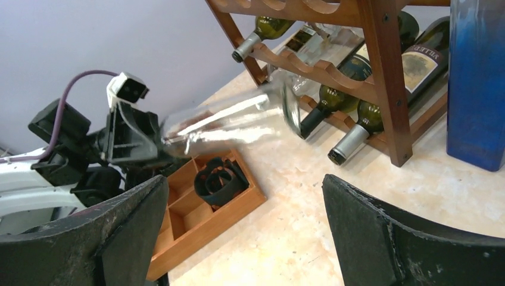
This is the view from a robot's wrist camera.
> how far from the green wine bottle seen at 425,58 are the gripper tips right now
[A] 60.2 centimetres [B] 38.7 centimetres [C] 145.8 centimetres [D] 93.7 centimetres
[B]
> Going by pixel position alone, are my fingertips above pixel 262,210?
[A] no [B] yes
[B]
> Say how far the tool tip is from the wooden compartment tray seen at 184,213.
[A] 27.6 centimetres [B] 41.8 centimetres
[B]
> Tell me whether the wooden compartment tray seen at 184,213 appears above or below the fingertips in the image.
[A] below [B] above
[A]
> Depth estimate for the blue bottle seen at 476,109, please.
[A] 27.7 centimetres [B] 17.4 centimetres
[A]
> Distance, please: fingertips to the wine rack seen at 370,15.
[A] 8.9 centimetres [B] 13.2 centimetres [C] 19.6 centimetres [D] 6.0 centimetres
[C]
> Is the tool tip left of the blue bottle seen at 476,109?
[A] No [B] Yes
[B]
